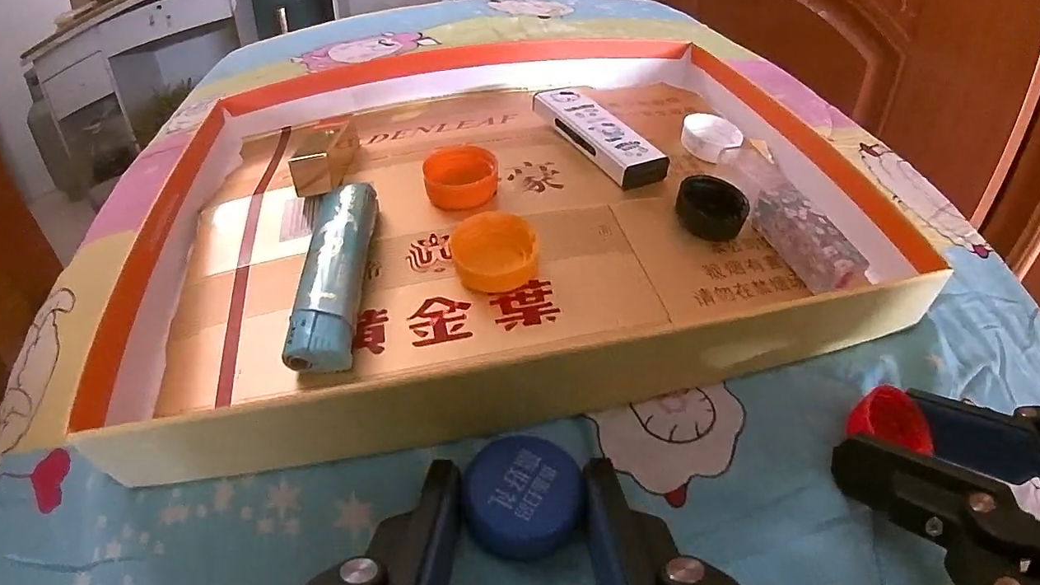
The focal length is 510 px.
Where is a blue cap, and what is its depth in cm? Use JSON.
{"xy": [523, 498], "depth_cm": 11.1}
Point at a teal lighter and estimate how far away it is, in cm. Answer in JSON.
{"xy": [332, 273], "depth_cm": 15.7}
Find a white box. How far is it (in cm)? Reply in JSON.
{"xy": [599, 138], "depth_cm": 20.7}
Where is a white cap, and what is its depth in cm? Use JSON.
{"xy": [711, 135], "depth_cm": 21.7}
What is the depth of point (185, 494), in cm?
12.0
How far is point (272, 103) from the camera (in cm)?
24.5
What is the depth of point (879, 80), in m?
0.46
